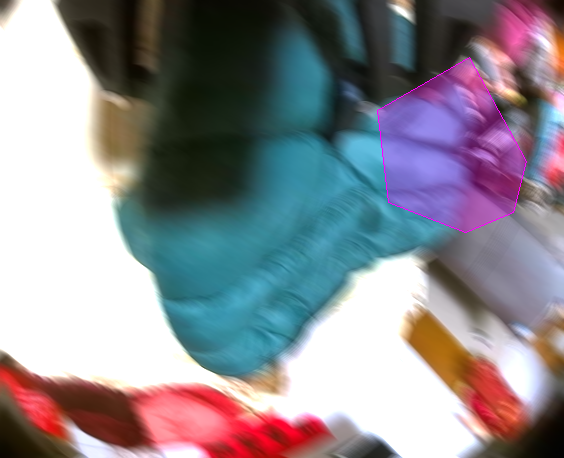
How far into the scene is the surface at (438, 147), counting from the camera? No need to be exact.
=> 17 centimeters
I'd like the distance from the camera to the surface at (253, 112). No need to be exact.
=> 7 centimeters
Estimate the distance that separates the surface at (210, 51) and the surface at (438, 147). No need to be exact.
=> 21 centimeters
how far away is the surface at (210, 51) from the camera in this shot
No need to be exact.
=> 5 centimeters
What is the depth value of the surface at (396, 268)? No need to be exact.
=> 63 centimeters
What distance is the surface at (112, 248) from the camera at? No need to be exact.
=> 15 centimeters
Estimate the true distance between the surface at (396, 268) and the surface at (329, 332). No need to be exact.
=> 30 centimeters
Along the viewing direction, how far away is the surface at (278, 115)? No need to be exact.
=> 7 centimeters
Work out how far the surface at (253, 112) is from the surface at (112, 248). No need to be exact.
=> 17 centimeters
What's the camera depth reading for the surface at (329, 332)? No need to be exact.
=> 53 centimeters
